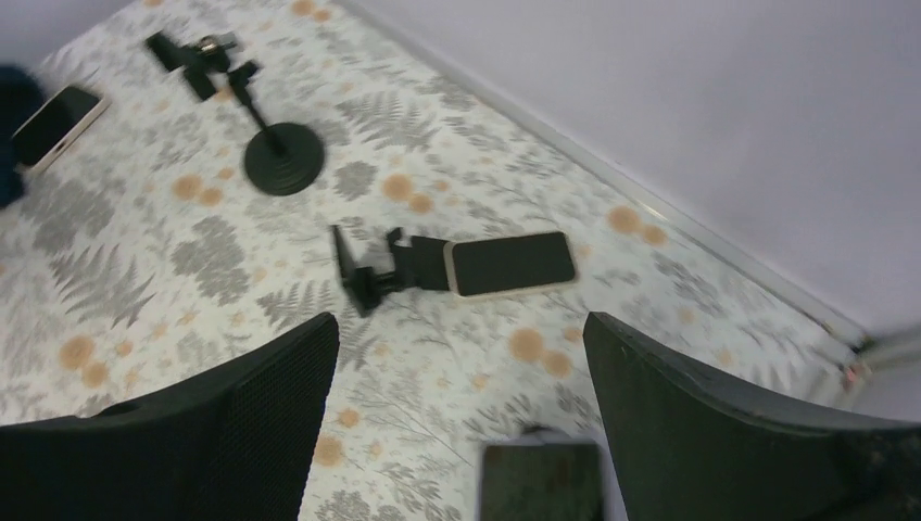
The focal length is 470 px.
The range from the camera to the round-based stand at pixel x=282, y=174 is 61.4 cm.
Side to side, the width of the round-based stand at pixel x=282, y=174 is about 10.8 cm.
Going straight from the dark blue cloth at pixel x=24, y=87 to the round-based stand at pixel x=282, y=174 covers 40.8 cm.
